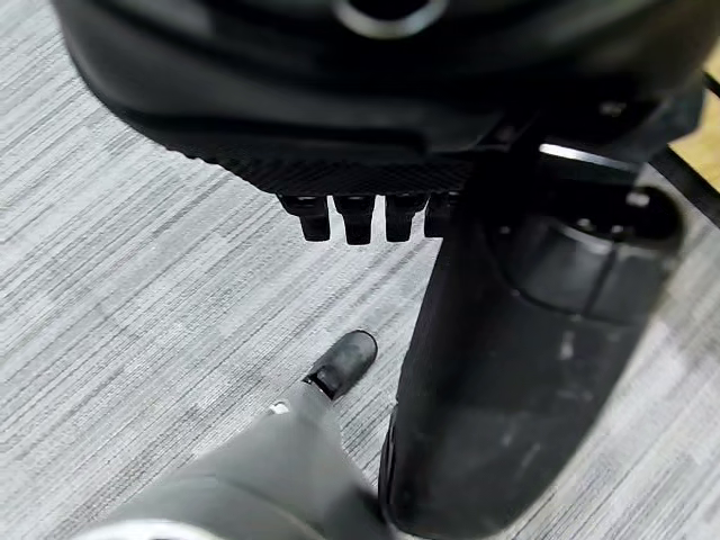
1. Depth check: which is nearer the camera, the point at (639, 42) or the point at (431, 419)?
The point at (639, 42)
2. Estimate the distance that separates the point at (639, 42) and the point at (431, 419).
About 6.4cm
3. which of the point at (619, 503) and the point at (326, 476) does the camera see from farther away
The point at (619, 503)
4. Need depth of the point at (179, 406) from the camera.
About 53.9cm
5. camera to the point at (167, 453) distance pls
About 52.6cm
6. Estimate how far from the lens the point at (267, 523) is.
About 8.2cm
